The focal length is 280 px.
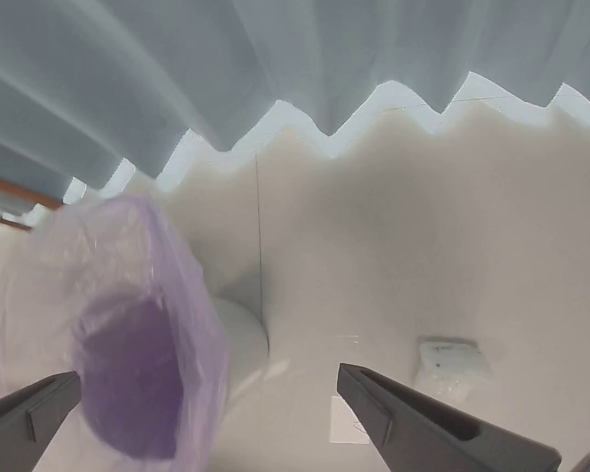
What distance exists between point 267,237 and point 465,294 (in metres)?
0.345

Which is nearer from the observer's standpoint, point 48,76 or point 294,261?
point 48,76

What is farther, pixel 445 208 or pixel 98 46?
pixel 445 208

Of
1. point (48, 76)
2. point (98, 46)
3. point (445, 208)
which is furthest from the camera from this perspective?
point (445, 208)

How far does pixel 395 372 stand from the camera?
1.369ft

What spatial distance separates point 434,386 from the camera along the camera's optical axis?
364 millimetres

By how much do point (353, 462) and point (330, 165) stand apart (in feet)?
1.665

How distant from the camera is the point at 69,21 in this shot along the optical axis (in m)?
0.245

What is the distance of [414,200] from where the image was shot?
48.0 centimetres

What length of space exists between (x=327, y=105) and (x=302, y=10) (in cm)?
17.7

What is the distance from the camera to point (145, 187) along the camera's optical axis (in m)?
0.603

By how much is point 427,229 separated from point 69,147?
727 mm

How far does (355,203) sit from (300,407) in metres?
0.355

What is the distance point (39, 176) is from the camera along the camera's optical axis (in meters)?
0.526

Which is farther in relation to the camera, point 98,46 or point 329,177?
point 329,177

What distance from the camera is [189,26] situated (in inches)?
11.56

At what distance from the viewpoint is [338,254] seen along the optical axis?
1.580ft

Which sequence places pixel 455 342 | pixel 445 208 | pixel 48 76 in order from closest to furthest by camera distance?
1. pixel 48 76
2. pixel 455 342
3. pixel 445 208

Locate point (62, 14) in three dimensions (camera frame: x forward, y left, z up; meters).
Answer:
(0.232, 0.292, 0.318)

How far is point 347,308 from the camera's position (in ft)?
1.498

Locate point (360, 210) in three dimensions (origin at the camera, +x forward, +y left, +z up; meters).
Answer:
(0.493, -0.114, 0.043)

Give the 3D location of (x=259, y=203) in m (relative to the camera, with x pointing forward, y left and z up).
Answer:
(0.533, 0.066, 0.063)

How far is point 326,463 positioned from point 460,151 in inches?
22.39
